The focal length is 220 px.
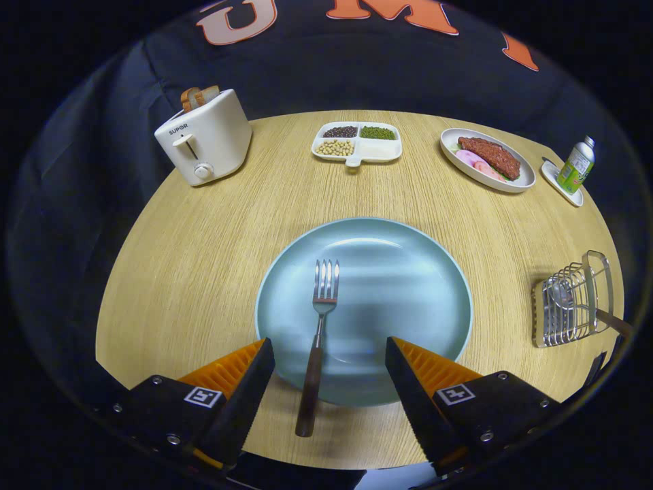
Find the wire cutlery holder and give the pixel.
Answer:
(571, 299)

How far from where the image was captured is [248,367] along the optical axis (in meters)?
0.099

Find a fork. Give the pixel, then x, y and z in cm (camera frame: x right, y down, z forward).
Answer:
(319,340), at (-0.7, 9.6, 17.9)

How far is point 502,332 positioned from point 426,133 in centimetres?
45.2

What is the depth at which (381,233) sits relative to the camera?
23.8 centimetres

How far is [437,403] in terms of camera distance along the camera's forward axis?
57 millimetres

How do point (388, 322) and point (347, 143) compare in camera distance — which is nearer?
point (388, 322)

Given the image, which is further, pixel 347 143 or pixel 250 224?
pixel 347 143

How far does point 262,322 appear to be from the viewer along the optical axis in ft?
0.624

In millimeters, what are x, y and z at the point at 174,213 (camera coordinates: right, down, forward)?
(-280, -70, 339)

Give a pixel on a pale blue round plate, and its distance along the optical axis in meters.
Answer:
(391, 284), 0.213 meters

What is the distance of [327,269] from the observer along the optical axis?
0.230 m

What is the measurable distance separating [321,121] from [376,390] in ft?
1.925

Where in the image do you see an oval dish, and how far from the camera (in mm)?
(486,159), 296 mm

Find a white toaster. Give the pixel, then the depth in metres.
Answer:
(204, 139), 0.277 metres

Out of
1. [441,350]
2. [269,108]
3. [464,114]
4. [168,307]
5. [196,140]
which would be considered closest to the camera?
[441,350]

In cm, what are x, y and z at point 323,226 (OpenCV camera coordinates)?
(-0.3, -2.2, 23.3)

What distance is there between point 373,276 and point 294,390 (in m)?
0.155

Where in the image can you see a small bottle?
[577, 167]

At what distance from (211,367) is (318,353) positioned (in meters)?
0.093

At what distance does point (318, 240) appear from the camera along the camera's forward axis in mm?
238

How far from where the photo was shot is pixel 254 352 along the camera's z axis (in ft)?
0.395

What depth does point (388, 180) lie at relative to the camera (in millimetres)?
310
